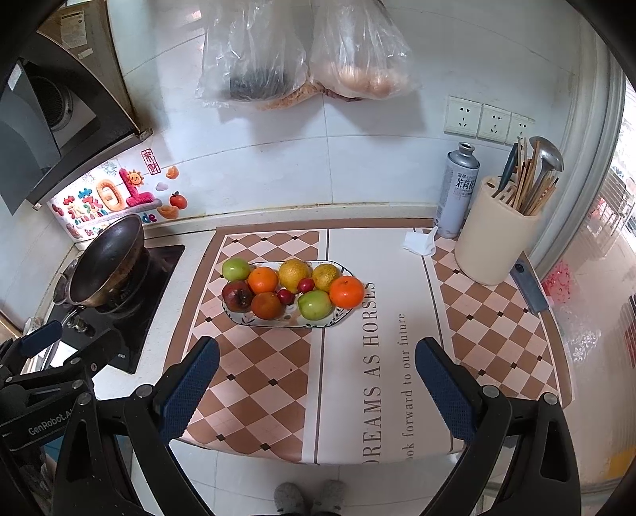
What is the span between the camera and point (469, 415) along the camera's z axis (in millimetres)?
61

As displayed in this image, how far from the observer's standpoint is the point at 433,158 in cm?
49.4

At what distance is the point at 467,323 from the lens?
0.422 metres

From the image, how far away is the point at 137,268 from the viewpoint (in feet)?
1.648

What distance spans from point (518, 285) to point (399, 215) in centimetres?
37.5

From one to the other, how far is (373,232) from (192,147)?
1.670 feet

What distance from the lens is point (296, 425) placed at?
348mm

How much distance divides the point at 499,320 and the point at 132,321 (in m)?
0.879

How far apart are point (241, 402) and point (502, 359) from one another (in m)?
0.504

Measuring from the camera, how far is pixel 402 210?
2.022 ft

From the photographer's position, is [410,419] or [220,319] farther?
[220,319]

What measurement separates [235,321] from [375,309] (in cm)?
27.5

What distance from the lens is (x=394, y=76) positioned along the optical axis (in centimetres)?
28.8

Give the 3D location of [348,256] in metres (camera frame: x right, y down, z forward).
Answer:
(0.074, -0.032, 0.570)

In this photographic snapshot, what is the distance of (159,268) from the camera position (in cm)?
61.6

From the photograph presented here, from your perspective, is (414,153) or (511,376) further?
(414,153)

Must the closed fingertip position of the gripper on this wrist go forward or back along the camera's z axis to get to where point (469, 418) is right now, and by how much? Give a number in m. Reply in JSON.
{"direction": "back", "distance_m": 0.069}

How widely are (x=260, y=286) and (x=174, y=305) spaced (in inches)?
9.97

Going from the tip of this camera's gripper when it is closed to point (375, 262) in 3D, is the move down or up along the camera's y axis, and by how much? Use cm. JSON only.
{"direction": "up", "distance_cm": 5.4}

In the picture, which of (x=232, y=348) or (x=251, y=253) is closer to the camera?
(x=232, y=348)

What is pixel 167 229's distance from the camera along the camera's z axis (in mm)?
697

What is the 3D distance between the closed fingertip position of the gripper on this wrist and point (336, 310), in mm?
346

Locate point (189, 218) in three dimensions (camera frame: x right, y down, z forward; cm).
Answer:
(-39.5, -16.2, 68.1)

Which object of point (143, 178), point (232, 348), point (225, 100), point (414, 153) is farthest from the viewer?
point (143, 178)

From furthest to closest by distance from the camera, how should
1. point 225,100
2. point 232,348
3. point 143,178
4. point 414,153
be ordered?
point 143,178 > point 414,153 > point 232,348 > point 225,100

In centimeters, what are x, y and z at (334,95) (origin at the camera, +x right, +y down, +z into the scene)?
(3.4, -33.0, 37.7)

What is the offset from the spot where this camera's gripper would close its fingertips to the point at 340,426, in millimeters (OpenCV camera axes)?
(39, 218, 211)
